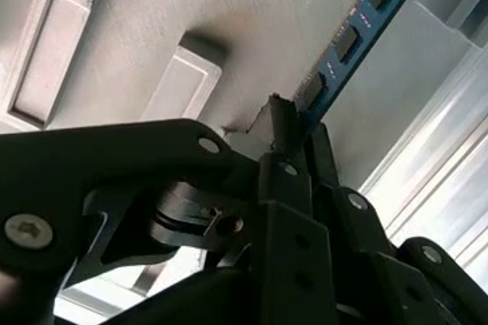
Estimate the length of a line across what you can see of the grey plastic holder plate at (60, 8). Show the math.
Physical size ≈ 1.8 cm
Edge pixels: (20, 39), (73, 59)
Size in pixels = √((73 − 20)² + (59 − 39)²) = 57 px
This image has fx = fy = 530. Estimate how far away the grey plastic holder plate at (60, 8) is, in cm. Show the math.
Depth = focal length × physical size / size in pixels = 530 × 1.8 / 57 = 16.7 cm
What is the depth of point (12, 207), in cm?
7.8
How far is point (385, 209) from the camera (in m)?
0.227
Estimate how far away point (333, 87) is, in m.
0.151
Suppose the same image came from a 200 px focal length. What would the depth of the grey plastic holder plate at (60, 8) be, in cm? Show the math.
Depth = focal length × physical size / size in pixels = 200 × 1.8 / 57 = 6.3 cm
